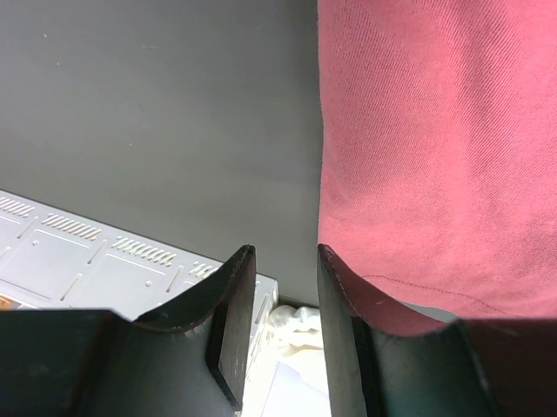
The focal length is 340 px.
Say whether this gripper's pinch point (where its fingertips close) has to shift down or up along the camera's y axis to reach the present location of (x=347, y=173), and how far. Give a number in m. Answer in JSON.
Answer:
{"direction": "up", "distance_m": 0.034}

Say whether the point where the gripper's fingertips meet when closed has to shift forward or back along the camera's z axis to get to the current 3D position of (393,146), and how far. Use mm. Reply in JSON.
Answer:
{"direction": "back", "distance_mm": 24}

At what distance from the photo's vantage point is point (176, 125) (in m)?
0.176

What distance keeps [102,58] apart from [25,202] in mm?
259

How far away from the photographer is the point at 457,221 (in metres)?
0.151

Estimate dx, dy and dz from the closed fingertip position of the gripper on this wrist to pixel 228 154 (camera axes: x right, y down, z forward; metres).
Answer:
(-0.030, -0.048, 0.031)

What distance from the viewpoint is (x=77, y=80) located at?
0.174 m

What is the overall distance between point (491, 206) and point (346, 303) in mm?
93

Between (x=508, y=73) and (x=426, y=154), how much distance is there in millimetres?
36

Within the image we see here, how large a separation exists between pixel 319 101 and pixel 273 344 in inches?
9.90

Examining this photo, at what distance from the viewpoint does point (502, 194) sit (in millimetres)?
131

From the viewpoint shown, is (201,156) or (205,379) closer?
(205,379)

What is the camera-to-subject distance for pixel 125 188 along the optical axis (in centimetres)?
25.2

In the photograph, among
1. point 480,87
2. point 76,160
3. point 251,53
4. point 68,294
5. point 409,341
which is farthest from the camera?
point 68,294

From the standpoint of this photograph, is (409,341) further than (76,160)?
No

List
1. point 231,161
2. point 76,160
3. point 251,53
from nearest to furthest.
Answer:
point 251,53 → point 231,161 → point 76,160

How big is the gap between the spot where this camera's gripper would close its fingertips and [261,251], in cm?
11.0

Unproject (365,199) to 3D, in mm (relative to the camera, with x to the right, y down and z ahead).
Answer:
(36, -4, 151)

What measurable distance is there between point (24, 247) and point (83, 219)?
2.14 inches

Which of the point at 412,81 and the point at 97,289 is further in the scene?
the point at 97,289

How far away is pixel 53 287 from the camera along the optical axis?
11.24 inches

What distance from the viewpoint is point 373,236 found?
175 mm

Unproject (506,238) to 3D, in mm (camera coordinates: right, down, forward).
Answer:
(101, 13, 152)

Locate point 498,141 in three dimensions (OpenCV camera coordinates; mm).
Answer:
(72, -23, 113)

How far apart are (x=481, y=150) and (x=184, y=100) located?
128 millimetres

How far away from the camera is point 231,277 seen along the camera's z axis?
0.338 feet

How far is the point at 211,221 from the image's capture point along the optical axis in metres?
0.247
